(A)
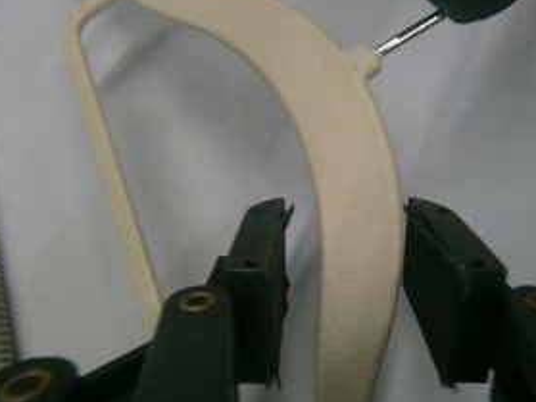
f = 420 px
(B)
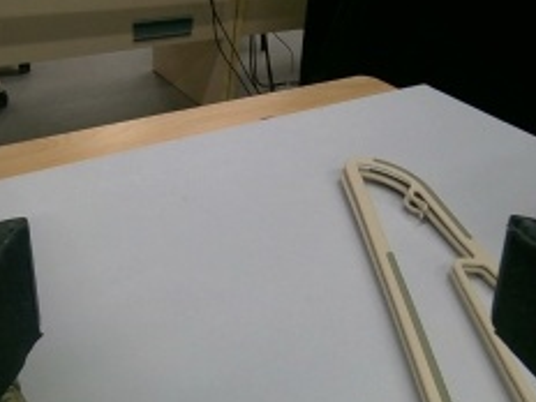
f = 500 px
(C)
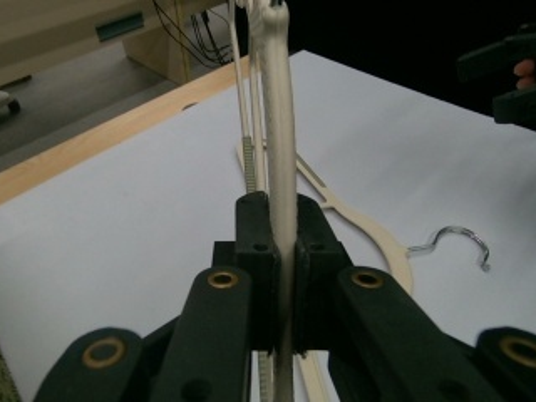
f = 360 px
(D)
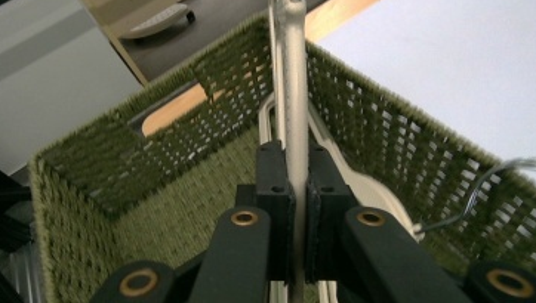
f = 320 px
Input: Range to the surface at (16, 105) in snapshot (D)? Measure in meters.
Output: 1.184
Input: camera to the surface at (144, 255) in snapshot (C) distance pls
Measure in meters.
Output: 0.363
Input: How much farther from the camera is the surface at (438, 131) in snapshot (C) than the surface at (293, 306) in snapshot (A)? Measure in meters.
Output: 0.401
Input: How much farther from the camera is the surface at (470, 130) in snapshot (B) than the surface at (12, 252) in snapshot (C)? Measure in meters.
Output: 0.265
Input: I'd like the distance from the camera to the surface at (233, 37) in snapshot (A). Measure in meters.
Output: 0.104
